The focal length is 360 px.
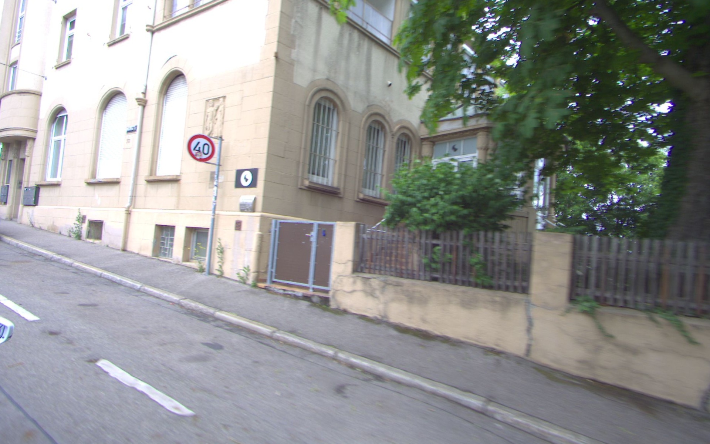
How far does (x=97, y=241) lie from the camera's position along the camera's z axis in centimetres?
1103

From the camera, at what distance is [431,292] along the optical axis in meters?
5.46

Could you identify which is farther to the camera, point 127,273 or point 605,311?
point 127,273

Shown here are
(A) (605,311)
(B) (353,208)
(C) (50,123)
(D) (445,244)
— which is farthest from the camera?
(C) (50,123)

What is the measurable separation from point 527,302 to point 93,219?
12.3m

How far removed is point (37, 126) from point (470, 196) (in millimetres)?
17217

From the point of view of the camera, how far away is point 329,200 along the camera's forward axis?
886 centimetres

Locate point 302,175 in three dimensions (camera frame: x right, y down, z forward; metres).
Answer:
(-1.22, -1.23, 8.26)

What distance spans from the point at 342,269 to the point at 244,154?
358cm

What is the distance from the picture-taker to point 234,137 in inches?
323

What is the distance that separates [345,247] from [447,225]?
1827 millimetres

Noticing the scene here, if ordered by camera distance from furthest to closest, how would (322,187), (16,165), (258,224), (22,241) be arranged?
(16,165)
(22,241)
(322,187)
(258,224)

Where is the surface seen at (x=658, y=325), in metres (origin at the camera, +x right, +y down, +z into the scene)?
(3.35, 1.00, 4.05)

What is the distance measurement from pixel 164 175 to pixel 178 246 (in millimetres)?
2268

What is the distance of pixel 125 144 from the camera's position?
35.0ft

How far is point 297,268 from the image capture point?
7.16m

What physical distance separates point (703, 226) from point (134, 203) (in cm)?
1194

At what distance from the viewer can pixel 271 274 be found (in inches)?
295

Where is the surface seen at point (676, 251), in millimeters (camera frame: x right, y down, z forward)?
(3892, 222, 4444)

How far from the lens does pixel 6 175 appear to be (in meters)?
15.7

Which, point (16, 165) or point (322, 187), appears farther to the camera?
point (16, 165)

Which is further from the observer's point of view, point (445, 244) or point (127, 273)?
point (127, 273)

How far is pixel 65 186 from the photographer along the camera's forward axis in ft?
41.4
